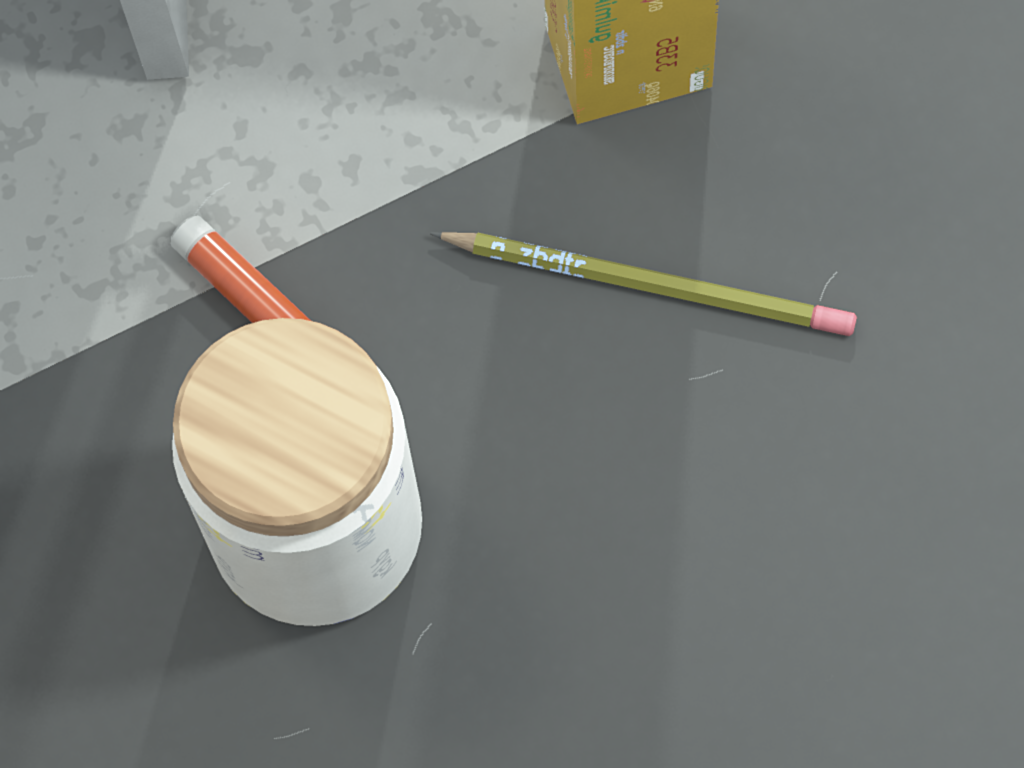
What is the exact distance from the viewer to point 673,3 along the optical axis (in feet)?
3.063

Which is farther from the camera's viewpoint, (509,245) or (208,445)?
(509,245)

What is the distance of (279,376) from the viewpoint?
2.816 feet

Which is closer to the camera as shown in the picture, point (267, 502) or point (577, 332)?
point (267, 502)

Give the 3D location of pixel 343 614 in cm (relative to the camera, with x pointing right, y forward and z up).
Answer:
(-5.2, 93.3, -7.1)

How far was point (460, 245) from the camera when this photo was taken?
0.982 m

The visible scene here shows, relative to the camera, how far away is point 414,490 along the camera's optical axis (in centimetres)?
91.6

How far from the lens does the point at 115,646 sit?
3.103ft

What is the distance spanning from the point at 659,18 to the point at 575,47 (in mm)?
28

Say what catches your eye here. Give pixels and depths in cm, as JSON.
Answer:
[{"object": "pencil", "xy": [654, 281], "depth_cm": 97.3}]

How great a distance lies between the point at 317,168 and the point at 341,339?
0.148 meters

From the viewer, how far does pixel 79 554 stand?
95.6 cm

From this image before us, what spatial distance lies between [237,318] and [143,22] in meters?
0.100

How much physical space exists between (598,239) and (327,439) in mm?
168

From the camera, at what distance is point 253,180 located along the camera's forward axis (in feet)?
3.268

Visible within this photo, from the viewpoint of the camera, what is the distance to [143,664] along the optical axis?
944 millimetres

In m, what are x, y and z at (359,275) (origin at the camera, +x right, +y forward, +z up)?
(-0.050, 0.984, 0.035)
